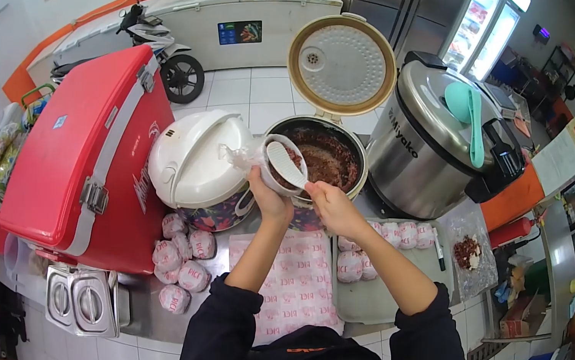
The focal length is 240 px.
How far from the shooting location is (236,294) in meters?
0.331

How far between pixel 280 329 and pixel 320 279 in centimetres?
16.6

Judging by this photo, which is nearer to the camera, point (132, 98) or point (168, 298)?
point (132, 98)

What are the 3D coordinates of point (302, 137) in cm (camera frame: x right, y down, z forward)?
(4.0, -11.4, 62.9)

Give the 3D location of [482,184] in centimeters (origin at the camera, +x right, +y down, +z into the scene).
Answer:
(44.5, 0.4, 39.6)

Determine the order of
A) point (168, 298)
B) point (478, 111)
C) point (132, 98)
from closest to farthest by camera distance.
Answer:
1. point (478, 111)
2. point (132, 98)
3. point (168, 298)

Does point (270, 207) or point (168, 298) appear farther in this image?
point (168, 298)

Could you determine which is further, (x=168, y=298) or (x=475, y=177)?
(x=168, y=298)

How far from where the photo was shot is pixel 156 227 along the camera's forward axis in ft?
1.793

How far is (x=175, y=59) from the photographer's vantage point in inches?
75.11

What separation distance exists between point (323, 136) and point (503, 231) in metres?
1.725

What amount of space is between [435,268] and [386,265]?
1.482 feet

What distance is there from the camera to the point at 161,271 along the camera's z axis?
50.6cm

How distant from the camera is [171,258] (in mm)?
501

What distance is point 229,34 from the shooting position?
190.8cm

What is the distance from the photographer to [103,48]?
5.347 ft

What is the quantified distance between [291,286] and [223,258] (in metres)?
0.194

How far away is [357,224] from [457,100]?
1.188 ft

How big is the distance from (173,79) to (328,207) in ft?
7.135

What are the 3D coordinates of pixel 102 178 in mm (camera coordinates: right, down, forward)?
(-316, -7, 308)

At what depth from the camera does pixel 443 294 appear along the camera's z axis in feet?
0.924

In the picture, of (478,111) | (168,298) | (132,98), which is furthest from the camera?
(168,298)

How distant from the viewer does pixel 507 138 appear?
0.376 meters
